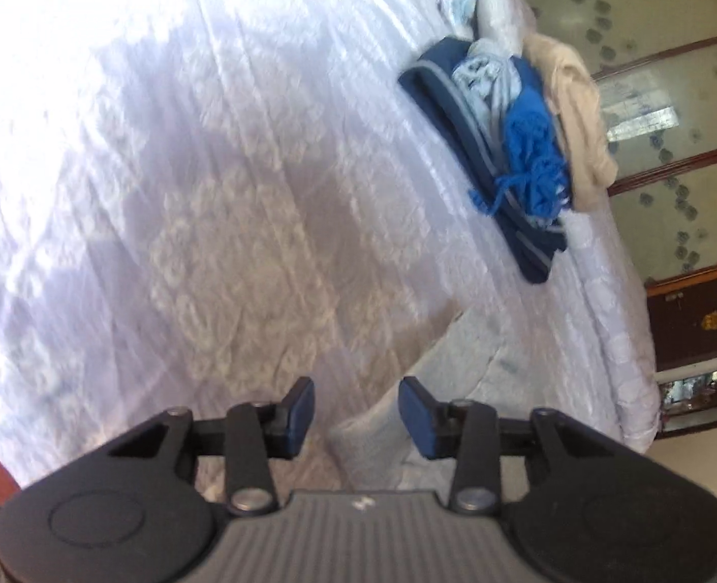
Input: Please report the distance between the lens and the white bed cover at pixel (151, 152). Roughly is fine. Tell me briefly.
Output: The distance from the camera to the white bed cover at pixel (151, 152) is 14 cm.
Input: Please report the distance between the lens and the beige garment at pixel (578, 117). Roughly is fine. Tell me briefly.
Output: The distance from the camera to the beige garment at pixel (578, 117) is 32 cm.
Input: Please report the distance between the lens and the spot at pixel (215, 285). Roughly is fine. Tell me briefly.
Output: The distance from the camera to the spot at pixel (215, 285) is 15 cm.
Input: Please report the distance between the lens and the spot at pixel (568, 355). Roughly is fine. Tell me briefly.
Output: The distance from the camera to the spot at pixel (568, 355) is 60 cm.
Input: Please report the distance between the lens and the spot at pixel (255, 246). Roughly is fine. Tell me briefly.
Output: The distance from the camera to the spot at pixel (255, 246) is 17 cm.
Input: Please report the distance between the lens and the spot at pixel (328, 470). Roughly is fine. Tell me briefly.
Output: The distance from the camera to the spot at pixel (328, 470) is 17 cm.
